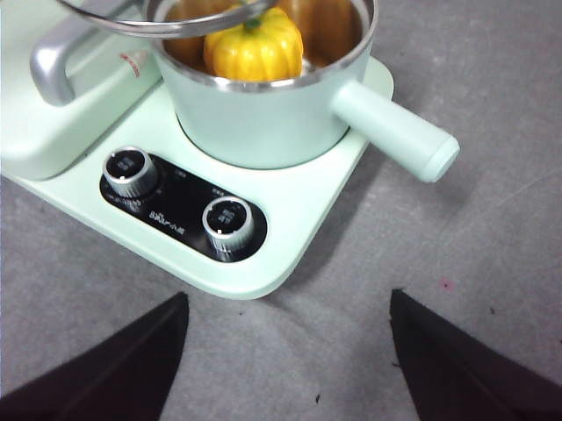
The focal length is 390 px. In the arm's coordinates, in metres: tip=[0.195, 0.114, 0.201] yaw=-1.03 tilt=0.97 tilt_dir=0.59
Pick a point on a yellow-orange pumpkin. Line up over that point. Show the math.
Yellow-orange pumpkin: pixel (254, 46)
Going straight down, the gripper lands at: (302, 399)
Offset right in the picture ≈ -0.032 m
Offset up in the picture ≈ 0.228 m
Picture right, in the arm's axes = (cos(yaw), sin(yaw)) = (cos(-1.03), sin(-1.03)) = (0.515, -0.857)
Picture up, in the arm's axes = (-sin(yaw), cos(yaw)) = (0.857, 0.515)
Move = offset right × picture right + offset up × picture up = -0.032 × (0.515, -0.857) + 0.228 × (0.857, 0.515) = (0.179, 0.145) m
Target = tip + move = (0.195, 0.114) + (0.179, 0.145) = (0.374, 0.259) m
Length of the move = √(0.179² + 0.145²) = 0.230 m
Lined up already (within 0.02 m)? 0.230 ≥ 0.02, so no
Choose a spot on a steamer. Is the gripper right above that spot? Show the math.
Steamer: pixel (263, 97)
Going straight down, the gripper lands at: (302, 399)
Offset right in the picture ≈ -0.019 m
Offset up in the picture ≈ 0.145 m
Picture right, in the arm's axes = (cos(yaw), sin(yaw)) = (cos(-1.03), sin(-1.03)) = (0.515, -0.857)
Picture up, in the arm's axes = (-sin(yaw), cos(yaw)) = (0.857, 0.515)
Move = offset right × picture right + offset up × picture up = -0.019 × (0.515, -0.857) + 0.145 × (0.857, 0.515) = (0.114, 0.091) m
Target = tip + move = (0.195, 0.114) + (0.114, 0.091) = (0.309, 0.205) m
Length of the move = √(0.114² + 0.091²) = 0.146 m
Lined up (within 0.02 m)? 0.146 ≥ 0.02, so no
